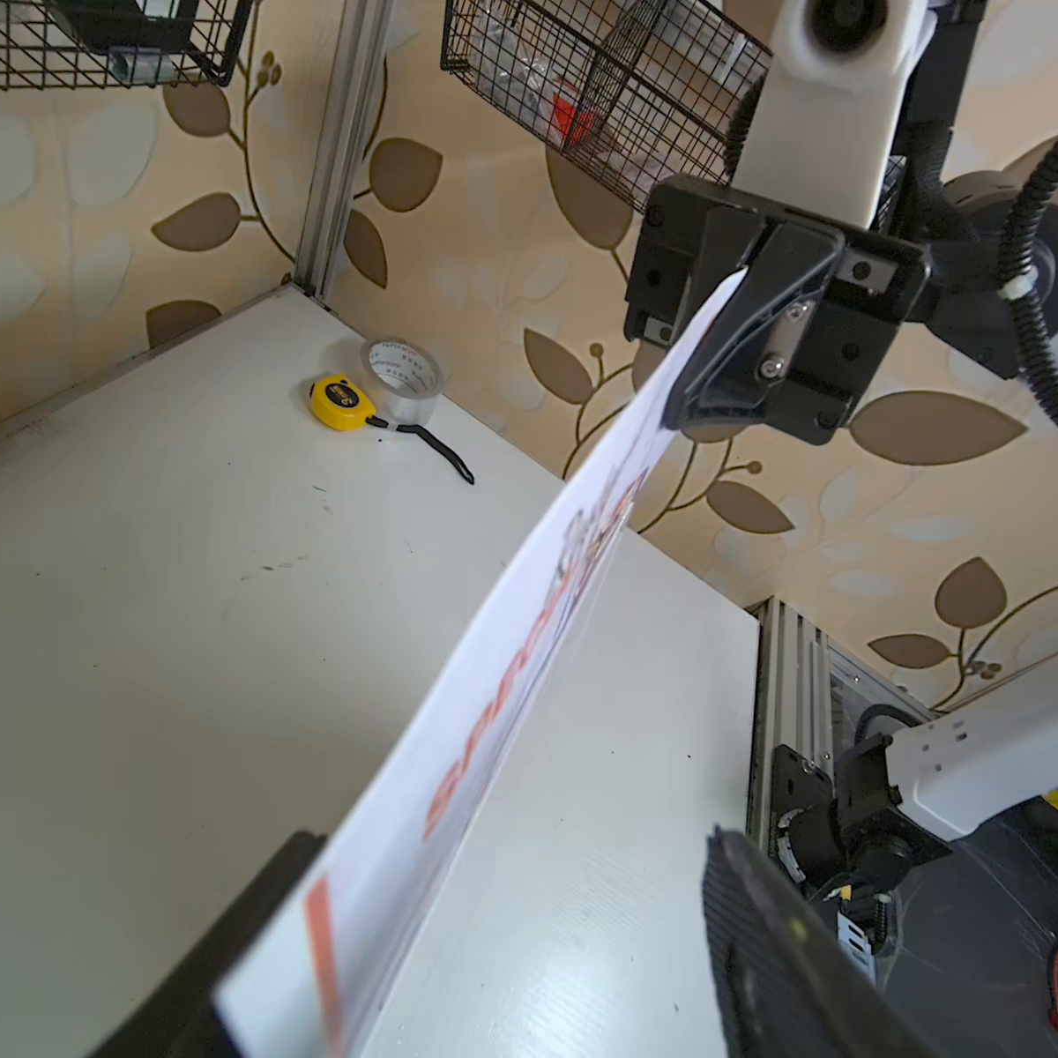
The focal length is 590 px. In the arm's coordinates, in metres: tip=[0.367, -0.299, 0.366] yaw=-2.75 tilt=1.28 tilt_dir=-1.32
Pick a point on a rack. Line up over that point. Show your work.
Rack: pixel (97, 56)
Going straight down, the gripper lands: below the picture
Error right in the picture ≈ -0.176 m
Error up in the picture ≈ 0.257 m
Picture right, in the arm's axes = (cos(yaw), sin(yaw)) = (cos(-2.75), sin(-2.75)) = (-0.924, -0.382)
Picture up, in the arm's axes = (-sin(yaw), cos(yaw)) = (0.382, -0.924)
Move = error right × picture right + error up × picture up = -0.176 × (-0.924, -0.382) + 0.257 × (0.382, -0.924) = (0.261, -0.170) m
Target = tip + move = (0.367, -0.299) + (0.261, -0.170) = (0.628, -0.469) m
Distance to move = √(0.261² + (-0.170)²) = 0.311 m
Lined up already (within 0.02 m)? 0.311 ≥ 0.02, so no
